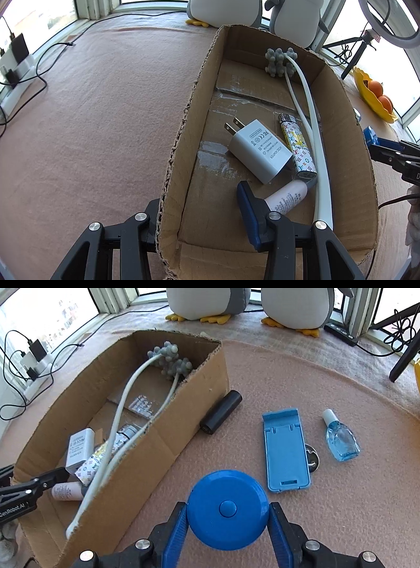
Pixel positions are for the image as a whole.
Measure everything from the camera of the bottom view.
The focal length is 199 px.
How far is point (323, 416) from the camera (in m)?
0.187
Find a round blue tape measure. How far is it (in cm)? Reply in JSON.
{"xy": [226, 489], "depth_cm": 11.2}
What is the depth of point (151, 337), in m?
0.207
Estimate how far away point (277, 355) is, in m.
0.244
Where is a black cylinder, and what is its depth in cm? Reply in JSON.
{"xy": [221, 416], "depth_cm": 19.1}
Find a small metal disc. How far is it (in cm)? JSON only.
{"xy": [313, 458], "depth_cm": 16.7}
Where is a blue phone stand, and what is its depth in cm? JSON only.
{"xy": [285, 451], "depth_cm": 16.8}
